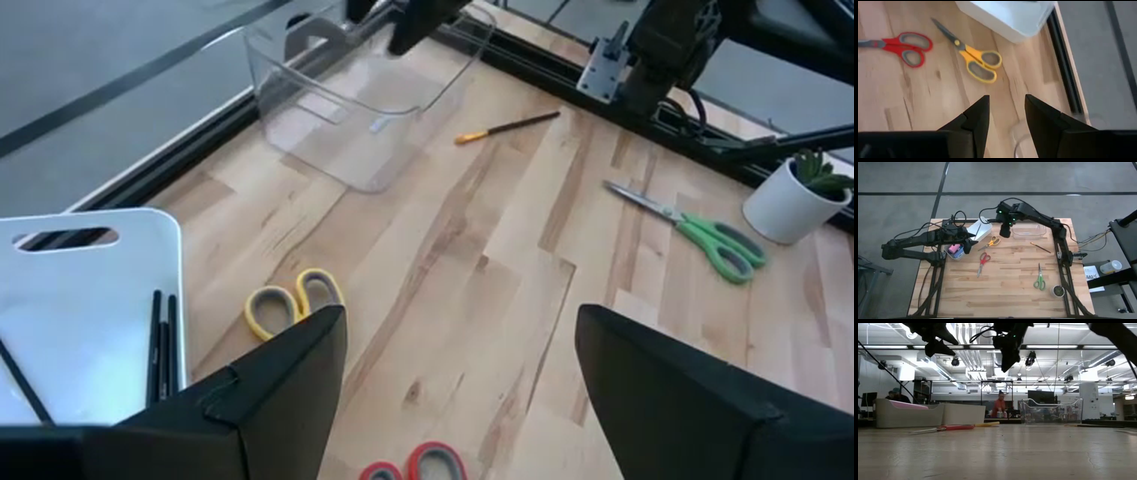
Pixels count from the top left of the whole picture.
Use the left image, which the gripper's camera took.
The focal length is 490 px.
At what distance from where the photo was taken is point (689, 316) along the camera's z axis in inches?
18.55

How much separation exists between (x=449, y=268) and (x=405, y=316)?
69mm

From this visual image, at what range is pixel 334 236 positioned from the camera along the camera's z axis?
43.7 cm

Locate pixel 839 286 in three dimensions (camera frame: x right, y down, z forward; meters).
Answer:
(0.470, 0.052, 0.553)

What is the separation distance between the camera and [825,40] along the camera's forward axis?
0.880m

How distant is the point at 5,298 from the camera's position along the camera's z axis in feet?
1.068

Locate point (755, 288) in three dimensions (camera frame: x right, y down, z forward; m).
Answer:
(0.351, 0.052, 0.519)

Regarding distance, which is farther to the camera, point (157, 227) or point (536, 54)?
point (536, 54)

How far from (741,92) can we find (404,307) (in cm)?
200.2

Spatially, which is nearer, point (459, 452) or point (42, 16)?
point (459, 452)

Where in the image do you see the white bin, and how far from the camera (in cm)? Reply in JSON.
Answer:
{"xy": [72, 288], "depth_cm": 34.0}

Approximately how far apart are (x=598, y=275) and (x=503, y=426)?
19.3 cm

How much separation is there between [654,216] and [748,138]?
10.71 inches

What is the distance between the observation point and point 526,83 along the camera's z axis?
67.4cm

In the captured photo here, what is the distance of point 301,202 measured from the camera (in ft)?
1.484

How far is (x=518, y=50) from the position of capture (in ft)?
2.280

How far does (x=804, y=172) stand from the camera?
546 millimetres

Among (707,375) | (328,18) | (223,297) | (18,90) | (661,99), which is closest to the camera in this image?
(707,375)
